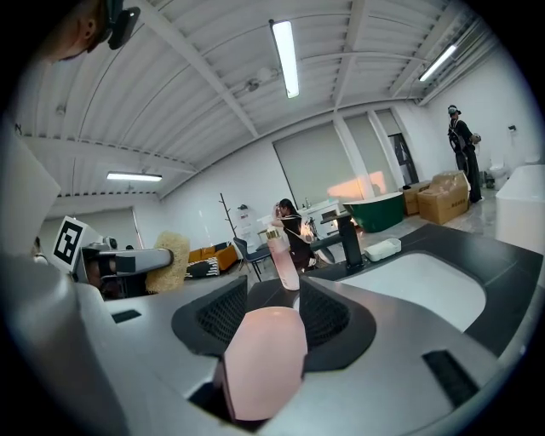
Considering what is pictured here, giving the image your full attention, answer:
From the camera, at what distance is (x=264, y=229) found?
3002mm

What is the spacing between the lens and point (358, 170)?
2.512 meters

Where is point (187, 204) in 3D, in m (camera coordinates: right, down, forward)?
(-2.554, -0.332, 3.463)

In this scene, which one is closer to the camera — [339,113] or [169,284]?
[169,284]

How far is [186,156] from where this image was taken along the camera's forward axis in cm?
258.9

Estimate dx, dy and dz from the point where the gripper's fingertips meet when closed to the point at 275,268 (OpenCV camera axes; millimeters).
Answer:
(57, 903, 2123)

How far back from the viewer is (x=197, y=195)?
3.362 m

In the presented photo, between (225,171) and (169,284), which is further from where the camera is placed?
(225,171)

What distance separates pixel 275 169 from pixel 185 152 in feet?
7.036

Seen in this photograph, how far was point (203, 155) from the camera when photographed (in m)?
2.881

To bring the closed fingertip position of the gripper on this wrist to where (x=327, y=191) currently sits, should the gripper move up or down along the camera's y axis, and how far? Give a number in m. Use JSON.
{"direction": "up", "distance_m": 0.618}

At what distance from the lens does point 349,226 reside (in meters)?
0.362

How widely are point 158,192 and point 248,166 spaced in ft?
11.203

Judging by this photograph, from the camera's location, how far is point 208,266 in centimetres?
275.1

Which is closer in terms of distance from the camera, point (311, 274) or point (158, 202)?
point (311, 274)

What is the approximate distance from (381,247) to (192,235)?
13.983ft

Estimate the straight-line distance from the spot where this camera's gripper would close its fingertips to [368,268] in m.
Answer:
0.401

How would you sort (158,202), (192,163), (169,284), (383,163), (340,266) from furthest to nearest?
(158,202), (192,163), (383,163), (340,266), (169,284)

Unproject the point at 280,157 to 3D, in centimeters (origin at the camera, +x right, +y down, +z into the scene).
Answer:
(18.9, -141.5, 293.9)

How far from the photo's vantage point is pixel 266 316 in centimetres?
27.8

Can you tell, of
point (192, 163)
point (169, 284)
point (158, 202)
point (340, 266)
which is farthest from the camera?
point (158, 202)

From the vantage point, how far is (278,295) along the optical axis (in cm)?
39.4

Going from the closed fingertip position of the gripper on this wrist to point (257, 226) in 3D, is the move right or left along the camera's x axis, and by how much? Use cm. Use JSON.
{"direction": "left", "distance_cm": 35.4}

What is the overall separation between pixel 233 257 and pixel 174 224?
2.427 metres

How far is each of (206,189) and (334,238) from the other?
3623mm

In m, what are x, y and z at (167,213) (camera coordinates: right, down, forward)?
(-3.581, -0.086, 3.668)

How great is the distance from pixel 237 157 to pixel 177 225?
2.868 meters
